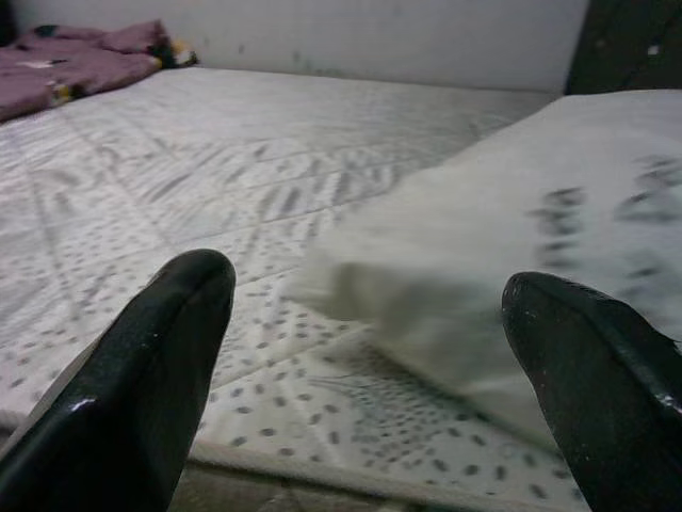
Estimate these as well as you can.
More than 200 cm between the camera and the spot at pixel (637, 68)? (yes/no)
no
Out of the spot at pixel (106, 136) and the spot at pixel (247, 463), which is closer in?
the spot at pixel (247, 463)
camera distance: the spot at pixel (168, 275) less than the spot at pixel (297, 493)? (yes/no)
yes
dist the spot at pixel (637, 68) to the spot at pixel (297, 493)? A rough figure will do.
110 cm
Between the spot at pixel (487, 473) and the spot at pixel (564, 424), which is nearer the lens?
the spot at pixel (564, 424)
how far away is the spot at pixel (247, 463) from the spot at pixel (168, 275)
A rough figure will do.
20 cm
